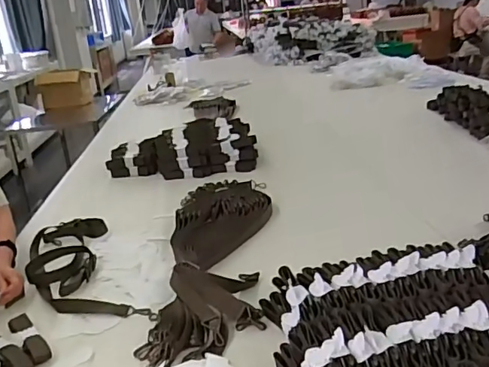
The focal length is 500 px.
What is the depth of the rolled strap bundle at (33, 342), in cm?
108.0
